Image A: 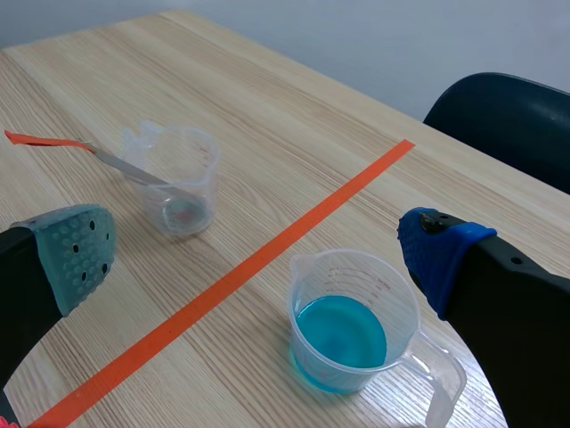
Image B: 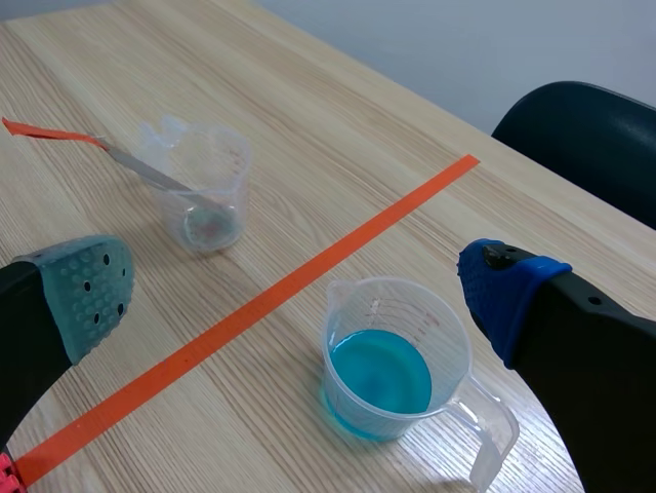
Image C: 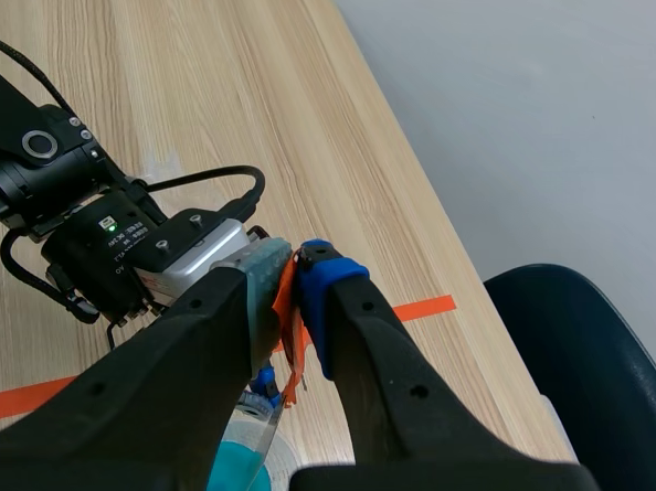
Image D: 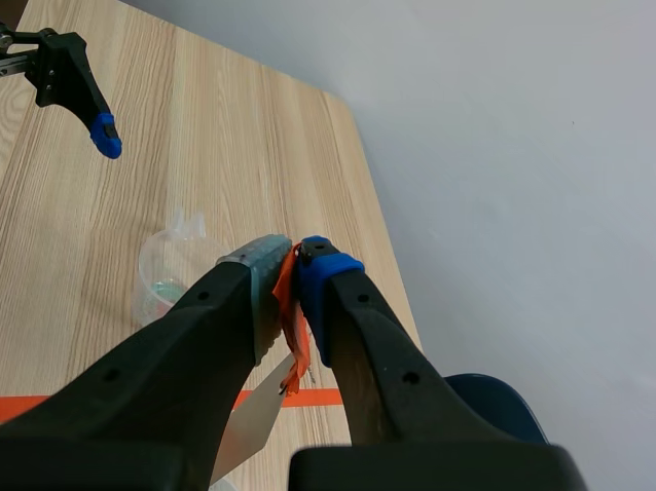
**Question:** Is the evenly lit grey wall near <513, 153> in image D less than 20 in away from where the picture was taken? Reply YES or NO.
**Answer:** NO.

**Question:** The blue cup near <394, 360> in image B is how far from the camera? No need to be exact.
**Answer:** ~12 in.

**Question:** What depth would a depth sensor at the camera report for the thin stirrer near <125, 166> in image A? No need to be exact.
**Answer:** ~13 in.

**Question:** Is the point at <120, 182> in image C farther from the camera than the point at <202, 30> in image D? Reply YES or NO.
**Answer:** NO.

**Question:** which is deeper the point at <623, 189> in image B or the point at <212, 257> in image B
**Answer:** The point at <623, 189> in image B.

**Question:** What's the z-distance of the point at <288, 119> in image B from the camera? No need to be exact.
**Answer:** ~21 in.

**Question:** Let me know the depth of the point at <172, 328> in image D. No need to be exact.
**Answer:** ~3 in.

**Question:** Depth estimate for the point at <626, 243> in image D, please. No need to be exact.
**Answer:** ~35 in.

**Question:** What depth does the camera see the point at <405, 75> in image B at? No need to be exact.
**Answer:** ~40 in.

